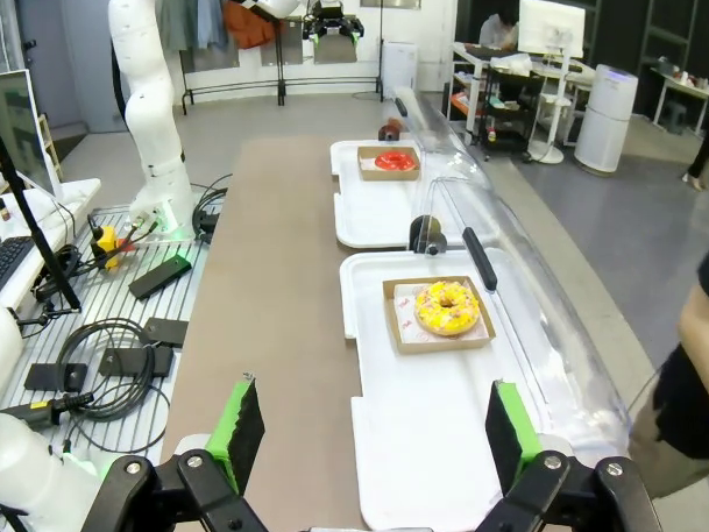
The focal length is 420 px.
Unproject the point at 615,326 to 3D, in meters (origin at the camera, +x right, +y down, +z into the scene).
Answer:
(1.262, 0.285, 1.757)

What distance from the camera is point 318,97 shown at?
3904mm

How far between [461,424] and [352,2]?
12.757ft

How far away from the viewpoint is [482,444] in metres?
0.458

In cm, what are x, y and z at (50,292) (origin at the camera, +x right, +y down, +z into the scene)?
(-73.3, 5.9, 83.1)

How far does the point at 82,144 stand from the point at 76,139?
0.297m

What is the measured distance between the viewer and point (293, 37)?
138.76 inches

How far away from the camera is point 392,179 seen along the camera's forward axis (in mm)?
939

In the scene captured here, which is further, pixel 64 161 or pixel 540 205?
pixel 64 161

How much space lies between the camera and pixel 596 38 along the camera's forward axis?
3339 millimetres

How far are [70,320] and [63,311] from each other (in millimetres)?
93

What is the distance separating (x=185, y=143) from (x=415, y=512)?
3.281m

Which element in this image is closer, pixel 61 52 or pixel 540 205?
pixel 540 205

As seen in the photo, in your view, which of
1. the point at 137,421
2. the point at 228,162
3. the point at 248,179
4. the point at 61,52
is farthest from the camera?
the point at 61,52

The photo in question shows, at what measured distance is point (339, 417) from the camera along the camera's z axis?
0.500 metres

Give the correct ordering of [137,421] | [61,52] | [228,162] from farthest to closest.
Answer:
[61,52], [228,162], [137,421]

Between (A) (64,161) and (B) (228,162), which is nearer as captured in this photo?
(B) (228,162)

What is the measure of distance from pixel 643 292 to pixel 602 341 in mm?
545

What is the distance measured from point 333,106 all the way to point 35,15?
3.305m

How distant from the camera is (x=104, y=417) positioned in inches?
24.42

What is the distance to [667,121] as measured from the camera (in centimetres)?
399.6

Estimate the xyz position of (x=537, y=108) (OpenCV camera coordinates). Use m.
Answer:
(1.443, -1.252, 2.970)

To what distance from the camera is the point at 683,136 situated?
408.5 centimetres
